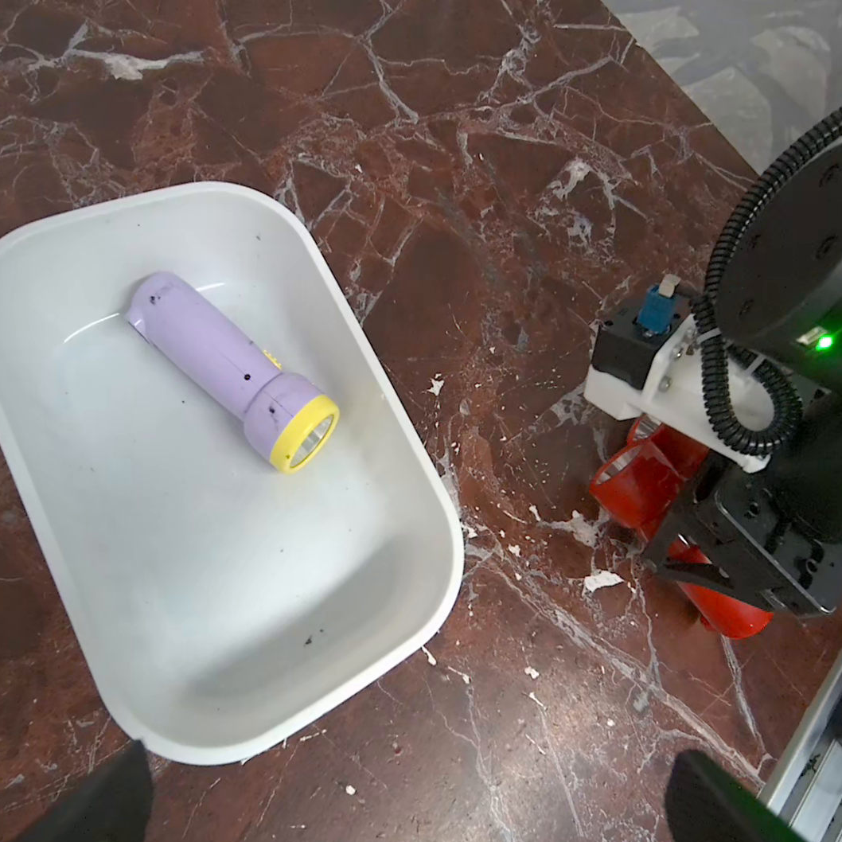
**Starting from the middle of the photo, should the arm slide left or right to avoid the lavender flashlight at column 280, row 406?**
Right

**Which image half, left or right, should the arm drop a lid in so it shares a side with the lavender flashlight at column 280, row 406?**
Left

